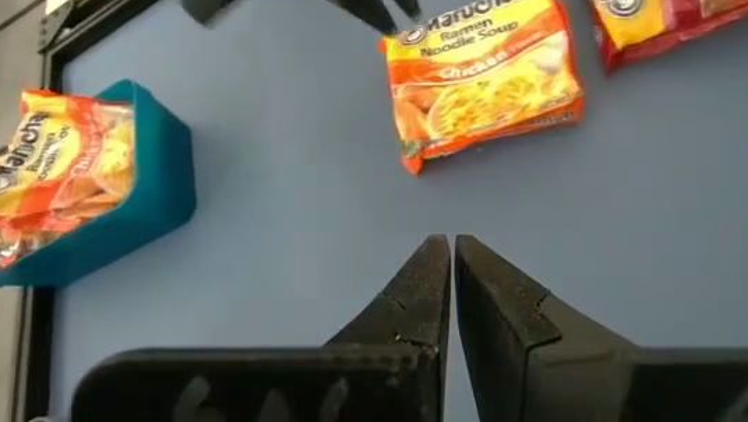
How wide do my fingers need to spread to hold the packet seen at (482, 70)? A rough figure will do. Maybe 0.12 metres.
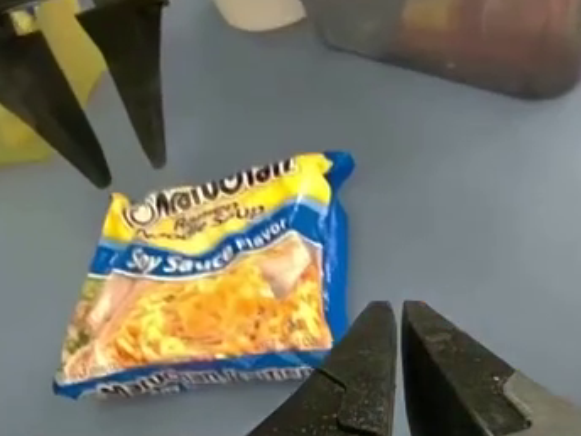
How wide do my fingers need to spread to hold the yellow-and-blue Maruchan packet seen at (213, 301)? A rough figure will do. Maybe 0.12 metres.
